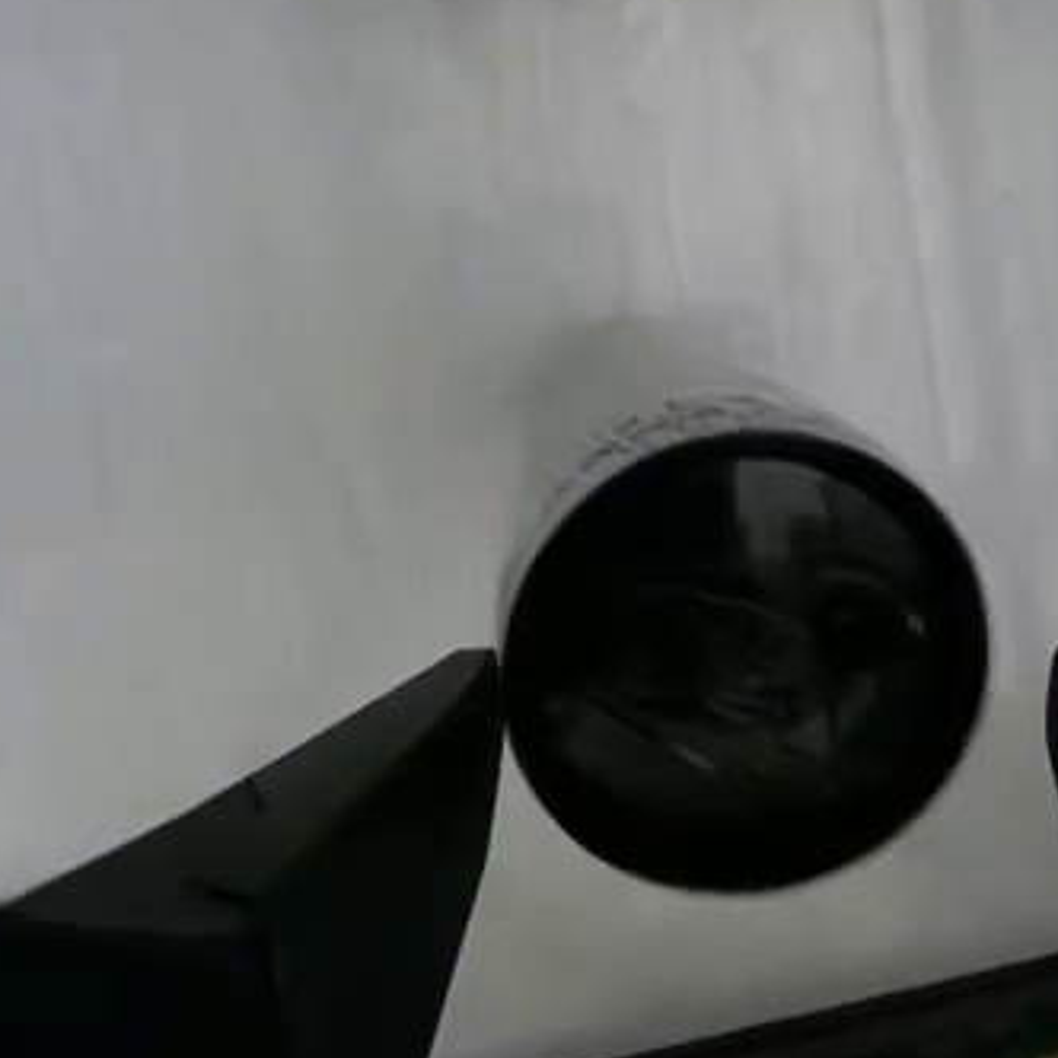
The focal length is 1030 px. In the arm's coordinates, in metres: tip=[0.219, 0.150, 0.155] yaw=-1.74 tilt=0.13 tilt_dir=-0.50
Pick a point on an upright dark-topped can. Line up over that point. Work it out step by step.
Upright dark-topped can: pixel (747, 654)
Where the gripper would land: (782, 701)
Error right in the picture ≈ -0.004 m
Error up in the picture ≈ 0.004 m
Picture right, in the arm's axes = (cos(yaw), sin(yaw)) = (cos(-1.74), sin(-1.74)) = (-0.168, -0.986)
Picture up, in the arm's axes = (-sin(yaw), cos(yaw)) = (0.986, -0.168)
Move = error right · picture right + error up · picture up = -0.004 · (-0.168, -0.986) + 0.004 · (0.986, -0.168) = (0.005, 0.003) m
Goal = tip + move = (0.219, 0.150) + (0.005, 0.003) = (0.224, 0.153) m
Distance to move = √(0.005² + 0.003²) = 0.006 m
Lined up before the move (within 0.02 m)? 0.006 < 0.02, so yes
